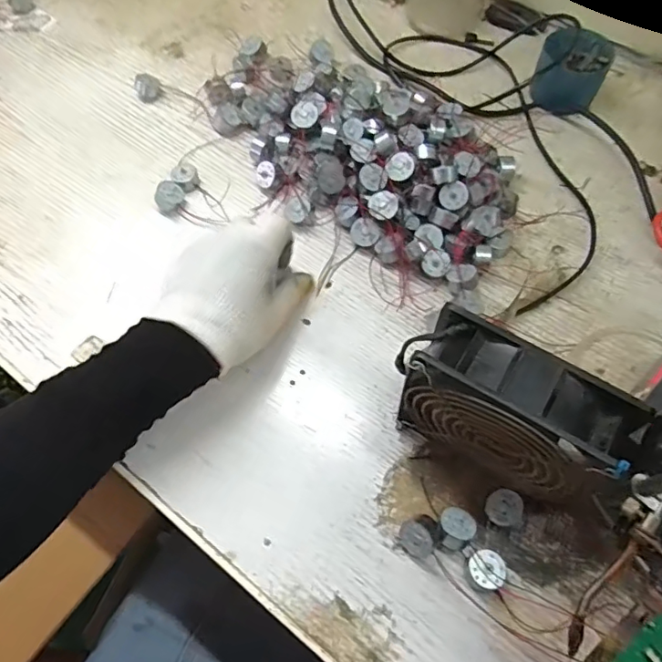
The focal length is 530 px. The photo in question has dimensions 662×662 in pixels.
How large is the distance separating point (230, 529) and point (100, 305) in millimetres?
214

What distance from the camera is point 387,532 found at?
35.6 cm

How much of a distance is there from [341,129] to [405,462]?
0.959 ft

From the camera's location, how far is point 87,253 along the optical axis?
46.2 centimetres

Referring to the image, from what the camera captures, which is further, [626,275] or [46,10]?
[46,10]

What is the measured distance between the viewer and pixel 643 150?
509 mm

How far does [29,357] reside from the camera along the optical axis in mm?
420

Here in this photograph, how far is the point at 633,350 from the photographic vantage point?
41.2 centimetres

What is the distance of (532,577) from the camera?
1.121 ft

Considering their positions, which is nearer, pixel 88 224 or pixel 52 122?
pixel 88 224

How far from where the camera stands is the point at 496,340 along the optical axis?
29.6 cm

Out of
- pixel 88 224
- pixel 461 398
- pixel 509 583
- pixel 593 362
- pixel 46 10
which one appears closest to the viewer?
pixel 461 398

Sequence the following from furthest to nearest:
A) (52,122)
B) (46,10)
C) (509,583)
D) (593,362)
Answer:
(46,10) > (52,122) > (593,362) > (509,583)

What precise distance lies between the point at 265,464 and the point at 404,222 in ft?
0.74

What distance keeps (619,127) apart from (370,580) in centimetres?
47.7

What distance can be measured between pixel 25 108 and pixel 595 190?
55.8 cm

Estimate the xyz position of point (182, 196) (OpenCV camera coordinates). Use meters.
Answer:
(-0.132, -0.120, 0.476)

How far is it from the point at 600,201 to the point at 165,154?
406 millimetres

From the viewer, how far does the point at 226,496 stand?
37.1cm

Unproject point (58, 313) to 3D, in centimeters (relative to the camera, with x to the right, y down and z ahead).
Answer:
(-22.4, -1.5, 43.9)

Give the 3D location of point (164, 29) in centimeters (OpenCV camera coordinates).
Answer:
(-18.3, -33.1, 58.6)

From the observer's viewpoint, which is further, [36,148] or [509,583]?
[36,148]

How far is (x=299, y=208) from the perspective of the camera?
45.8 centimetres
